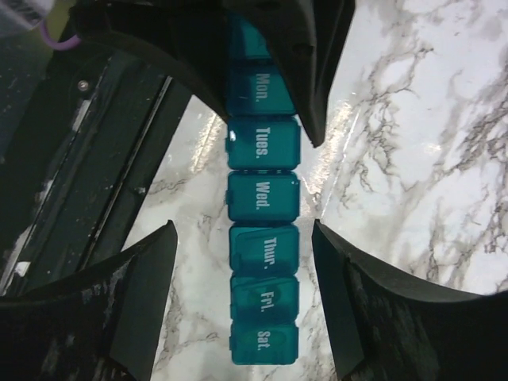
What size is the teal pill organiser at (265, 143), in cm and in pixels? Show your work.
Physical size ≈ 3.9 cm
Edge pixels: (226, 143), (299, 143)
Size in pixels = 299 - 226 = 73 px
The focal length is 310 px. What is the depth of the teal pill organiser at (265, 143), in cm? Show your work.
Depth = focal length · physical size / size in pixels = 310 · 3.9 / 73 = 16.6 cm
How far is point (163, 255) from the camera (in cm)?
12.8
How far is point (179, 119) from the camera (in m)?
0.337
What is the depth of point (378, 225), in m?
0.324
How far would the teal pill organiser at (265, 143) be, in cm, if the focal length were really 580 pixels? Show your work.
Depth = focal length · physical size / size in pixels = 580 · 3.9 / 73 = 31.0 cm
